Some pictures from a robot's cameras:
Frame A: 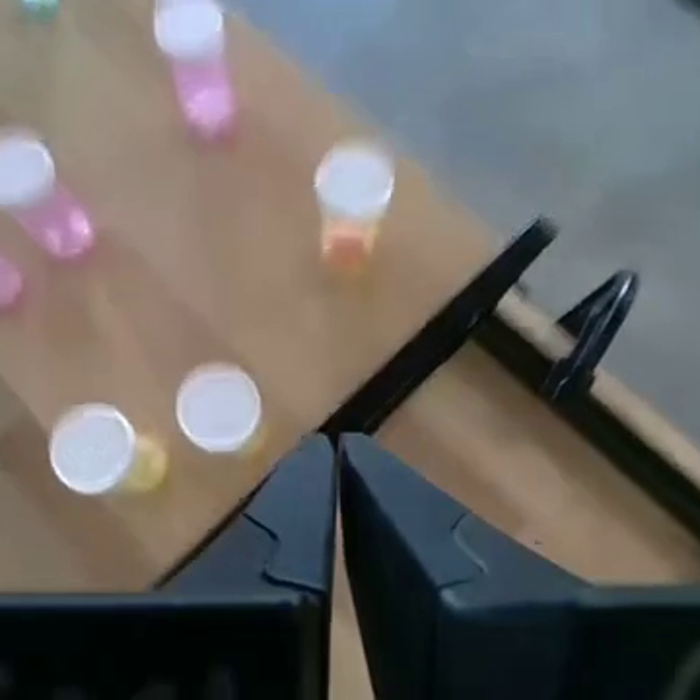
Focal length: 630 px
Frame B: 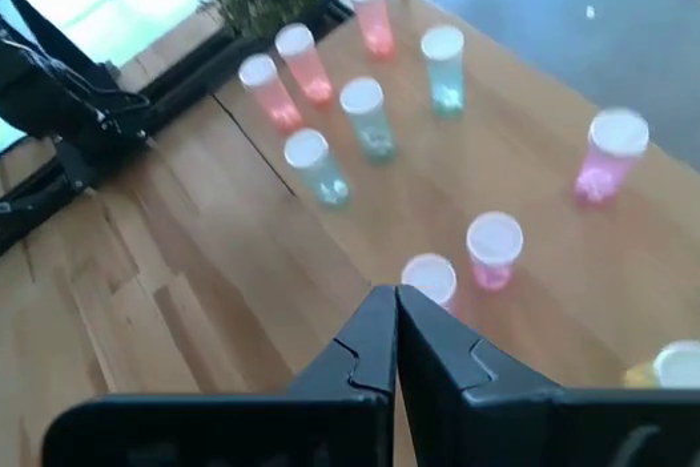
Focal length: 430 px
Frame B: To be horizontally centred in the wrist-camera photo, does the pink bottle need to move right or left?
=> Left
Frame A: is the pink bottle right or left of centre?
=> Left
